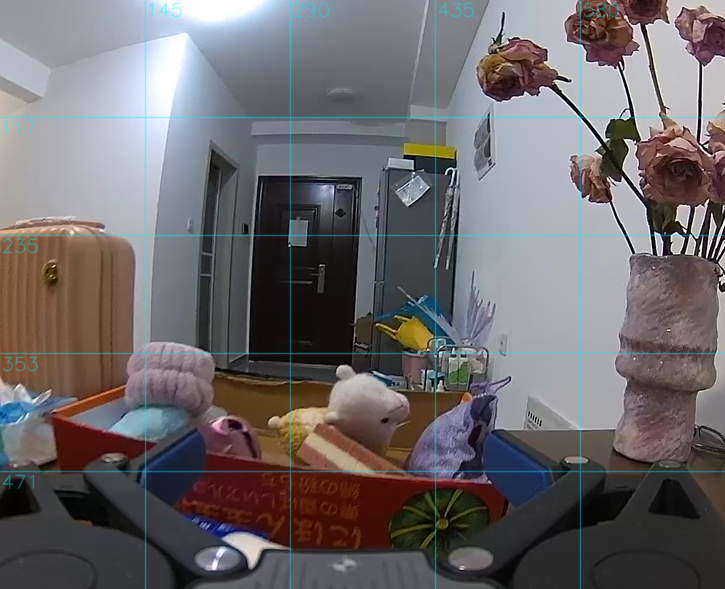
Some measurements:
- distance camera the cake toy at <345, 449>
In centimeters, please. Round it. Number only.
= 29
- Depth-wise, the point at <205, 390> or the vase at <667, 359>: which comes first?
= point at <205, 390>
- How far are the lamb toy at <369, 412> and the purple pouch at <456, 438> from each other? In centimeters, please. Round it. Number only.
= 7
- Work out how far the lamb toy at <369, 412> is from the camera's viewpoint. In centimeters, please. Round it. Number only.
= 32
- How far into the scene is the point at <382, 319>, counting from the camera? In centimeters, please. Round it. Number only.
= 292
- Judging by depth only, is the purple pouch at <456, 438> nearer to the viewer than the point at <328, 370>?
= yes
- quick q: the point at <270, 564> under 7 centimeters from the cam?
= yes
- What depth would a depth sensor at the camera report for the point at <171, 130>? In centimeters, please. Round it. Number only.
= 261
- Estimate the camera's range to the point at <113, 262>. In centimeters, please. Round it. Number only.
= 48
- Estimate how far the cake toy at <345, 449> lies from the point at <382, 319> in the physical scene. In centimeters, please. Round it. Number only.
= 264
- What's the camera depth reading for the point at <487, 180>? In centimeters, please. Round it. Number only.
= 218
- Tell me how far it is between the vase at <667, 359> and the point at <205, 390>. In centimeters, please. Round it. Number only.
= 46
